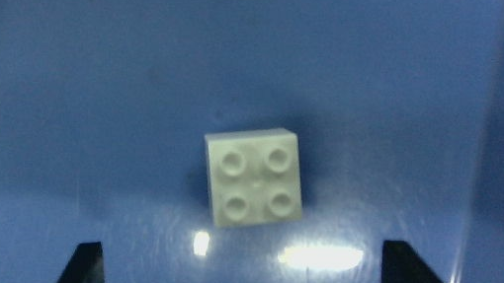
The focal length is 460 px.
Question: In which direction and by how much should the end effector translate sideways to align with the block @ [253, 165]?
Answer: 6 mm to the right

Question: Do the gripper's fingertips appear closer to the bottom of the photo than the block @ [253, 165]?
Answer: yes

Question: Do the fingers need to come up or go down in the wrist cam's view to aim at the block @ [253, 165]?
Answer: up

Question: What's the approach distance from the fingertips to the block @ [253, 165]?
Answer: 29 mm

